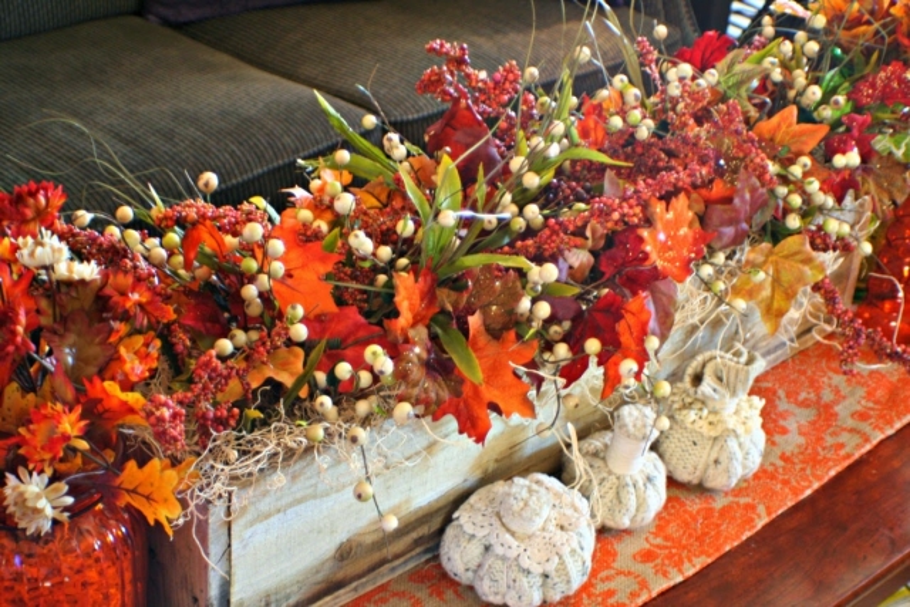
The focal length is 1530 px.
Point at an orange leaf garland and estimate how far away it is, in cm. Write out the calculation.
Location: (494, 383)
Opposite edges: (472, 438), (508, 331)
Size in the image = sqrt((508 - 472)^2 + (438 - 331)^2) = 113 px
True size ≈ 8.9 cm
Depth = focal length * true size / size in the image = 1530 * 8.9 / 113 = 120.5 cm
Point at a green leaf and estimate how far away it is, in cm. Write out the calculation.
Location: (441, 203)
Opposite edges: (434, 263), (451, 159)
Size in the image = sqrt((451 - 434)^2 + (263 - 159)^2) = 105 px
True size ≈ 8.3 cm
Depth = focal length * true size / size in the image = 1530 * 8.3 / 105 = 120.9 cm
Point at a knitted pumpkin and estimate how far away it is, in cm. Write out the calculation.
Location: (715, 422)
Opposite edges: (701, 484), (730, 354)
Size in the image = sqrt((730 - 701)^2 + (484 - 354)^2) = 133 px
True size ≈ 12.4 cm
Depth = focal length * true size / size in the image = 1530 * 12.4 / 133 = 142.6 cm
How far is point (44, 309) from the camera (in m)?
1.08
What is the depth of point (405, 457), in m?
1.28
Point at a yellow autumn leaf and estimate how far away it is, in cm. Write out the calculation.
Location: (778, 277)
Opposite edges: (754, 304), (808, 239)
Size in the image = sqrt((808 - 754)^2 + (304 - 239)^2) = 85 px
True size ≈ 7.8 cm
Depth = focal length * true size / size in the image = 1530 * 7.8 / 85 = 140.4 cm
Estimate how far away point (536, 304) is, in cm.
121.8
